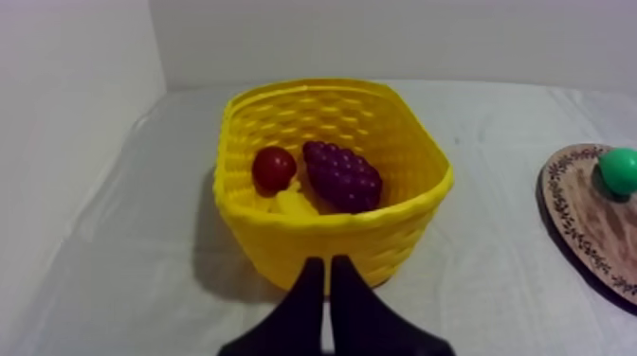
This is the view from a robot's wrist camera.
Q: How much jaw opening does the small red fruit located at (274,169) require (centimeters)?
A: 5.0 cm
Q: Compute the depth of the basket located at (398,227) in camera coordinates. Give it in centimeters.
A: 25.9 cm
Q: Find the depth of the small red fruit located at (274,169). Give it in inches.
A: 16.3 in
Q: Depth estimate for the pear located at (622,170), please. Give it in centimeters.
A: 36.1 cm
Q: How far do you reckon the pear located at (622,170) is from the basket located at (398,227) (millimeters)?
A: 362 mm
